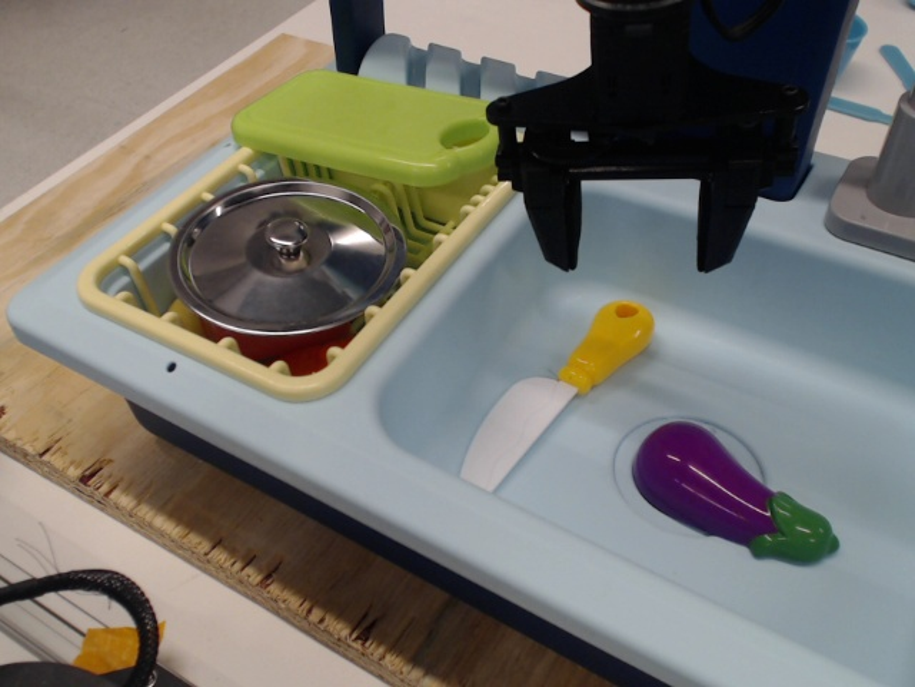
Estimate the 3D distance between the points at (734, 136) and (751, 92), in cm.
1.4
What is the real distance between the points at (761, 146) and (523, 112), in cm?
7.8
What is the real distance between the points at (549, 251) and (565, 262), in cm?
0.9
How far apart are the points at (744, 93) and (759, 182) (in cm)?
2.9
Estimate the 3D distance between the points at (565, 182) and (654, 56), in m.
0.06
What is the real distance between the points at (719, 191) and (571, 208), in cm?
5.7
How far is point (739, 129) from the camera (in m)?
0.28
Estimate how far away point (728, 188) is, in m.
0.28
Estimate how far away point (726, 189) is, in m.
0.29
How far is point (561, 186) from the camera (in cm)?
29.6
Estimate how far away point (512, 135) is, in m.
0.30
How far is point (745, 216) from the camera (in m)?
0.29
